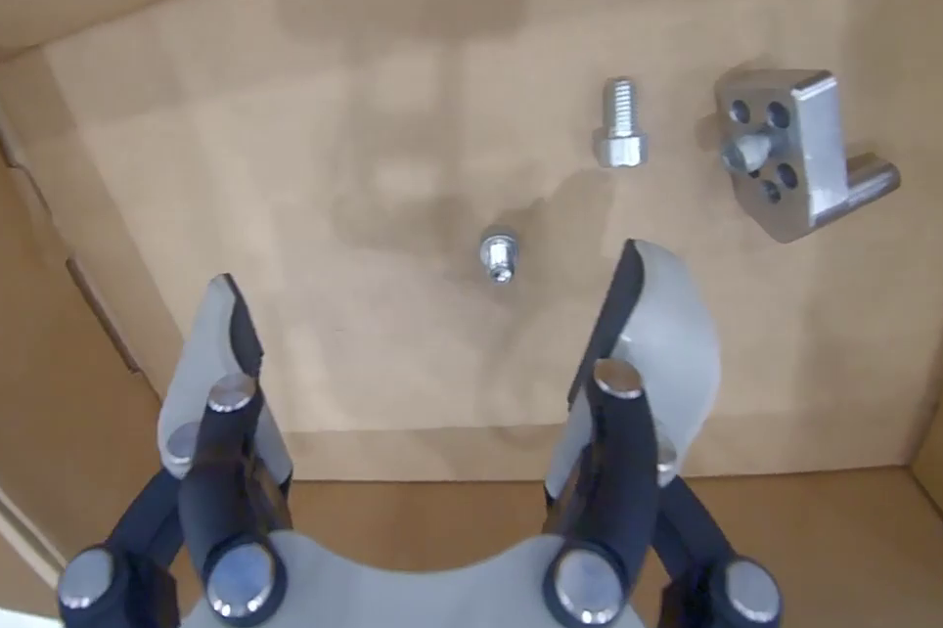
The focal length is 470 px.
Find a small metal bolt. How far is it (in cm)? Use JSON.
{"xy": [617, 145], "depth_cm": 12.1}
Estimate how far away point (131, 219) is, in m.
0.163
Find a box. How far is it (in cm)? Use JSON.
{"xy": [153, 33], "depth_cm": 13.3}
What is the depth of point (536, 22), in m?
0.119
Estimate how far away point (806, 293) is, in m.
0.140
